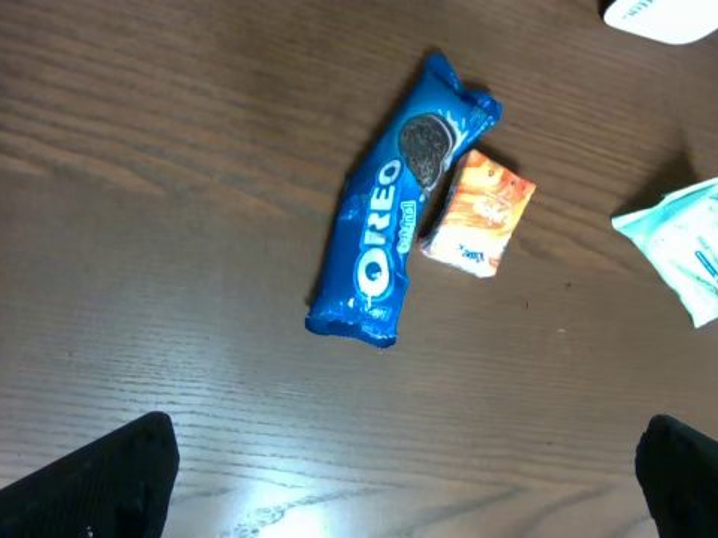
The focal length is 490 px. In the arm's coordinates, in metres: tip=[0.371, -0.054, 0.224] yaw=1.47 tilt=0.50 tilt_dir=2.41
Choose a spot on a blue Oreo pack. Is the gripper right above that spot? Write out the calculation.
Blue Oreo pack: pixel (446, 117)
Going straight down, the gripper lands at: (292, 301)
Error right in the picture ≈ 0.091 m
Error up in the picture ≈ 0.119 m
Picture right, in the arm's axes = (cos(yaw), sin(yaw)) = (cos(1.47), sin(1.47)) = (0.101, 0.995)
Picture up, in the arm's axes = (-sin(yaw), cos(yaw)) = (-0.995, 0.101)
Move = error right · picture right + error up · picture up = 0.091 · (0.101, 0.995) + 0.119 · (-0.995, 0.101) = (-0.109, 0.103) m
New position = tip + move = (0.371, -0.054) + (-0.109, 0.103) = (0.262, 0.049) m
Distance to move = √((-0.109)² + 0.103²) = 0.150 m
Lined up (within 0.02 m)? 0.150 ≥ 0.02, so no
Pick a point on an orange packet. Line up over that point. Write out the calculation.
Orange packet: pixel (465, 244)
Going straight down, the gripper lands at: (292, 301)
Error right in the picture ≈ 0.108 m
Error up in the picture ≈ 0.039 m
Picture right, in the arm's axes = (cos(yaw), sin(yaw)) = (cos(1.47), sin(1.47)) = (0.101, 0.995)
Picture up, in the arm's axes = (-sin(yaw), cos(yaw)) = (-0.995, 0.101)
Move = error right · picture right + error up · picture up = 0.108 · (0.101, 0.995) + 0.039 · (-0.995, 0.101) = (-0.028, 0.111) m
New position = tip + move = (0.371, -0.054) + (-0.028, 0.111) = (0.343, 0.057) m
Distance to move = √((-0.028)² + 0.111²) = 0.114 m
Lined up before the move (within 0.02 m)? 0.114 ≥ 0.02, so no
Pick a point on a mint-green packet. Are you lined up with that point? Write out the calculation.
Mint-green packet: pixel (691, 233)
Going straight down, the gripper lands at: (292, 301)
Error right in the picture ≈ 0.285 m
Error up in the picture ≈ 0.049 m
Picture right, in the arm's axes = (cos(yaw), sin(yaw)) = (cos(1.47), sin(1.47)) = (0.101, 0.995)
Picture up, in the arm's axes = (-sin(yaw), cos(yaw)) = (-0.995, 0.101)
Move = error right · picture right + error up · picture up = 0.285 · (0.101, 0.995) + 0.049 · (-0.995, 0.101) = (-0.020, 0.289) m
New position = tip + move = (0.371, -0.054) + (-0.020, 0.289) = (0.351, 0.235) m
Distance to move = √((-0.020)² + 0.289²) = 0.290 m
Lined up (within 0.02 m)? 0.290 ≥ 0.02, so no
